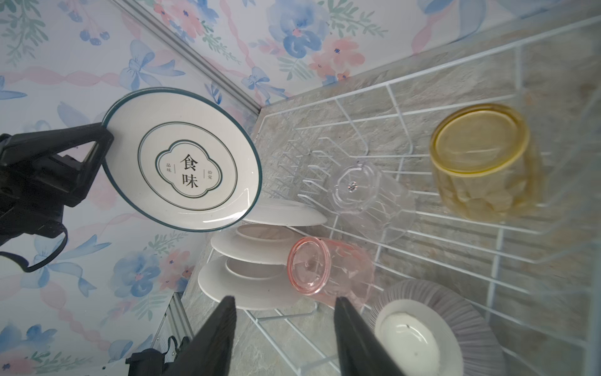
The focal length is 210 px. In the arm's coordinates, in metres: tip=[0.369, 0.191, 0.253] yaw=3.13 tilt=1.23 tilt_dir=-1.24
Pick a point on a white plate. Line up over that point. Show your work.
White plate: at (182, 165)
Where the gripper would land: (404, 327)
Error right in the picture ~ -0.143 m
Error up in the picture ~ 0.154 m
Picture right, in the arm's axes = (cos(yaw), sin(yaw)) = (cos(3.13), sin(3.13)) = (-1.000, 0.012)
Picture up, in the arm's axes = (-sin(yaw), cos(yaw)) = (-0.012, -1.000)
Move = error right * picture right + error up * picture up = -0.143 * (-1.000, 0.012) + 0.154 * (-0.012, -1.000) = (0.141, -0.156) m
Target = tip + move = (0.369, 0.191) + (0.141, -0.156) = (0.510, 0.035) m
Distance to move = sqrt(0.141**2 + (-0.156)**2) = 0.210 m
Lined up before the move (within 0.02 m)? 0.210 >= 0.02, so no
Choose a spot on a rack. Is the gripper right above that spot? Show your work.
Rack: at (512, 246)
Where the gripper would land: (404, 327)
Error right in the picture ~ 0.101 m
Error up in the picture ~ 0.064 m
Picture right, in the arm's axes = (cos(yaw), sin(yaw)) = (cos(3.13), sin(3.13)) = (-1.000, 0.012)
Picture up, in the arm's axes = (-sin(yaw), cos(yaw)) = (-0.012, -1.000)
Move = error right * picture right + error up * picture up = 0.101 * (-1.000, 0.012) + 0.064 * (-0.012, -1.000) = (-0.102, -0.063) m
Target = tip + move = (0.369, 0.191) + (-0.102, -0.063) = (0.267, 0.128) m
Distance to move = sqrt((-0.102)**2 + (-0.063)**2) = 0.120 m
Lined up (within 0.02 m)? 0.120 >= 0.02, so no
